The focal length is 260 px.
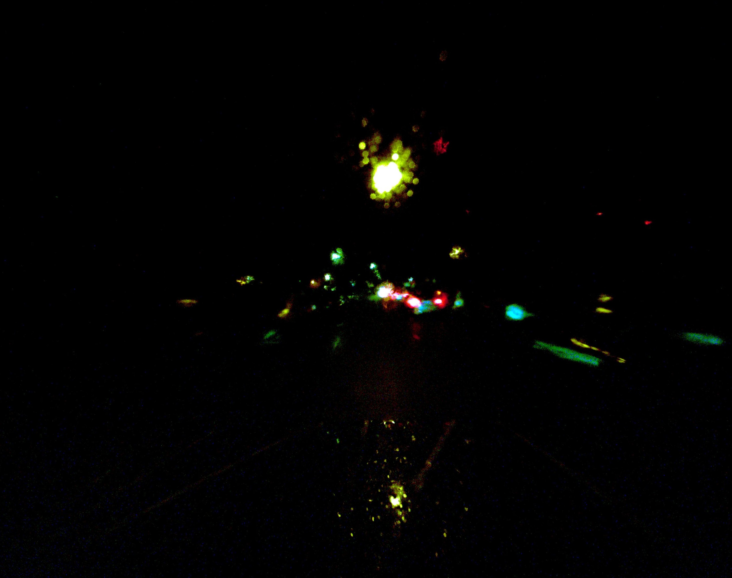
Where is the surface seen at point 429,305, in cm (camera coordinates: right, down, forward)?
(311, 68, 1288)

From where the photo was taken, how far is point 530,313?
31.7ft

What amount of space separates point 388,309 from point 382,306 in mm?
2977

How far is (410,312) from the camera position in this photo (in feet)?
52.4

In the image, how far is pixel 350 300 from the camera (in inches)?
1220

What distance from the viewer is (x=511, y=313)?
9.83m

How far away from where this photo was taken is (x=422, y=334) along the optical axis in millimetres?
8713

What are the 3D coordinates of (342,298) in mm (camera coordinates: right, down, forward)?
(-1798, 477, 18596)

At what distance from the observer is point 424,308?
1278 cm

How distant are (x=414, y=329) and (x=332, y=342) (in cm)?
320

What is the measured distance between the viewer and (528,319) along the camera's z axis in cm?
972

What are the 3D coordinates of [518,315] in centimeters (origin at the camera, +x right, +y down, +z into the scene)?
(571, 89, 973)

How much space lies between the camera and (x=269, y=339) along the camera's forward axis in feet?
20.7

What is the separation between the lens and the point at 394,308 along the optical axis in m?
19.5

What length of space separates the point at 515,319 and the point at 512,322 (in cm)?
38

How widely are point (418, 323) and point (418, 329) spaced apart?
5.28ft
